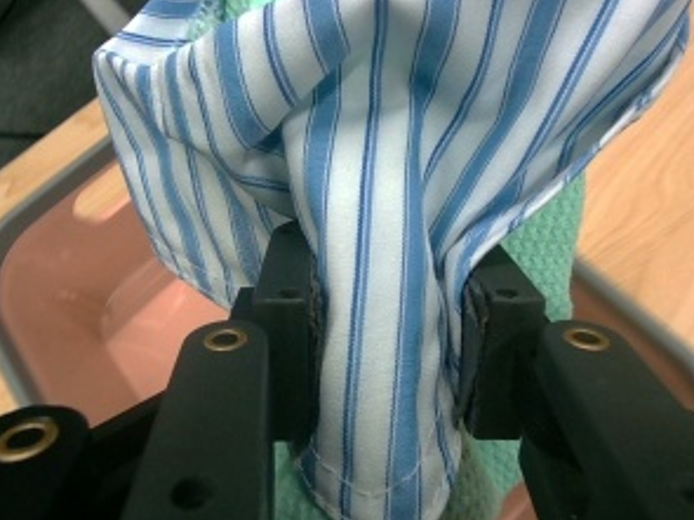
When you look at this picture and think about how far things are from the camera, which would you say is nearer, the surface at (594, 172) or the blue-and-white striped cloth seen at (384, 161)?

The blue-and-white striped cloth seen at (384, 161)

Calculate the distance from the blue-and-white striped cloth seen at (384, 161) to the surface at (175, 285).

Around 25 cm

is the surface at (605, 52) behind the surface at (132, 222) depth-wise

Nope

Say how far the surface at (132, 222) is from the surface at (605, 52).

Around 26 cm

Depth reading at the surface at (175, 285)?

Around 30 cm

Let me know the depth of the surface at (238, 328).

Around 8 cm

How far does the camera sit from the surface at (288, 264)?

Around 9 cm

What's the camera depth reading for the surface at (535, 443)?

Around 8 cm

